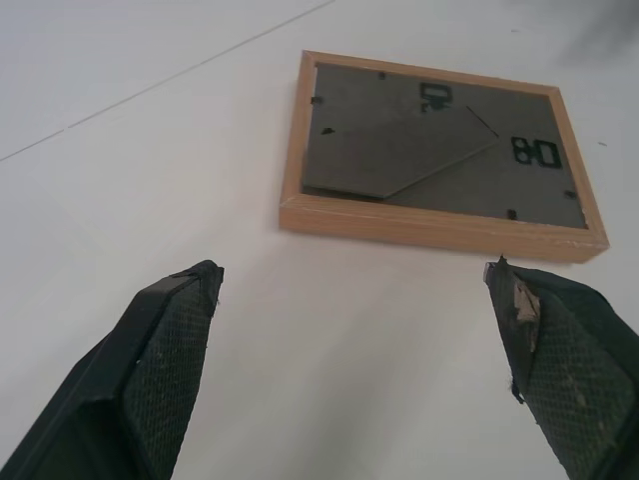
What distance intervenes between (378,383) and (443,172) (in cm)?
10.4

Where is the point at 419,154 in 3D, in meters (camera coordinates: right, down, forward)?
(0.050, -0.043, 0.196)

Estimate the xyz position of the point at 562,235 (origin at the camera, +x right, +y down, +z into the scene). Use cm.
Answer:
(11.7, -0.3, 18.7)

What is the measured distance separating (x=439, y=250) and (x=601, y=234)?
0.08 m

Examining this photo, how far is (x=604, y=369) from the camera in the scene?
6.1 cm

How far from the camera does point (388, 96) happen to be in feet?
0.70

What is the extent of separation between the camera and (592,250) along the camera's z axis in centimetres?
19.1

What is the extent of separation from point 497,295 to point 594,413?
0.04m

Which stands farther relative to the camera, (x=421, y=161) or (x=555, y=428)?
(x=421, y=161)

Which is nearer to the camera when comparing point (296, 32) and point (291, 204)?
point (291, 204)

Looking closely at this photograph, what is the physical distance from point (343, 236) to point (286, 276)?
0.121 feet

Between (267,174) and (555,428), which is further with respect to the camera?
(267,174)

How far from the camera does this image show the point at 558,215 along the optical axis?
7.54 inches

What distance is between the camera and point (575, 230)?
0.19 meters

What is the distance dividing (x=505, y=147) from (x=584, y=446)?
0.17 meters

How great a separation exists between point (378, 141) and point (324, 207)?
0.04 metres

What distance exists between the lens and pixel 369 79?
0.721ft

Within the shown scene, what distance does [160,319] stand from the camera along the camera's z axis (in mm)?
68

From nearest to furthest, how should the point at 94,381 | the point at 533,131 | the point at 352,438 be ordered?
the point at 94,381, the point at 352,438, the point at 533,131

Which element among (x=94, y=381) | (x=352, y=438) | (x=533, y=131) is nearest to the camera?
(x=94, y=381)

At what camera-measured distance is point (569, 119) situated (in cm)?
23.9

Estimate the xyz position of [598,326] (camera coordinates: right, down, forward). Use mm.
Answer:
(47, 14, 65)

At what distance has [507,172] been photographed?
0.20 m
